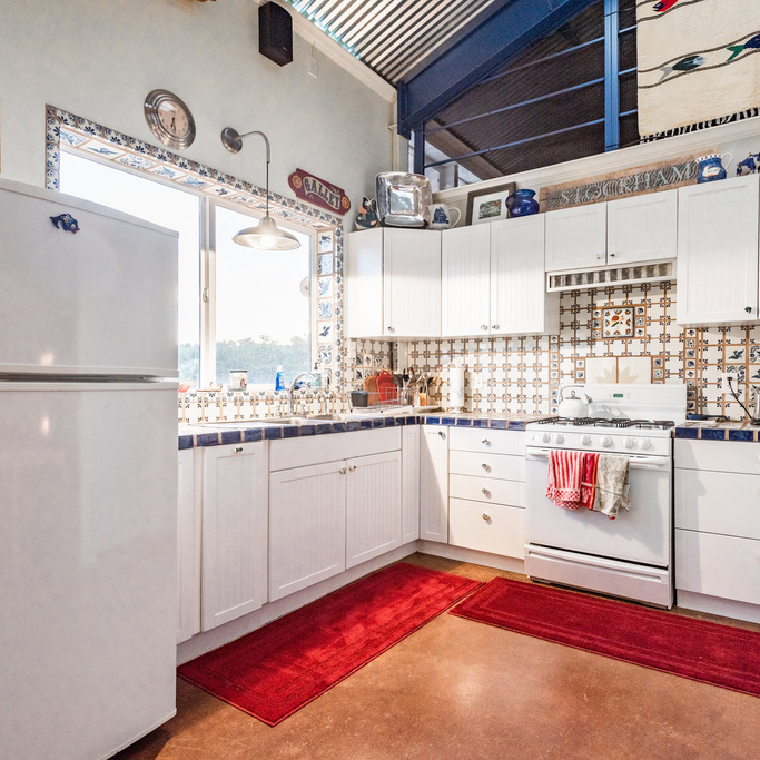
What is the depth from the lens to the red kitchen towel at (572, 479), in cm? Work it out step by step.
Opposite edges: (571, 450), (571, 509)
Physical size across the line of sight ≈ 29.8 cm
Size in pixels = 509 - 450 = 59 px
Focal length ≈ 570 px
Depth = focal length × physical size / size in pixels = 570 × 29.8 / 59 = 287.9 cm
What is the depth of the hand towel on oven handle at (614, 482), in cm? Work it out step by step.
Opposite edges: (616, 454), (611, 518)
Physical size across the line of sight ≈ 31.5 cm
Size in pixels = √((616 - 611)² + (518 - 454)²) = 64 px
Depth = focal length × physical size / size in pixels = 570 × 31.5 / 64 = 280.5 cm
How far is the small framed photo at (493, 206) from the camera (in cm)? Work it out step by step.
Opposite edges: (467, 197), (516, 188)
Physical size across the line of sight ≈ 35.5 cm
Size in pixels = √((516 - 467)² + (197 - 188)²) = 50 px
Depth = focal length × physical size / size in pixels = 570 × 35.5 / 50 = 404.7 cm
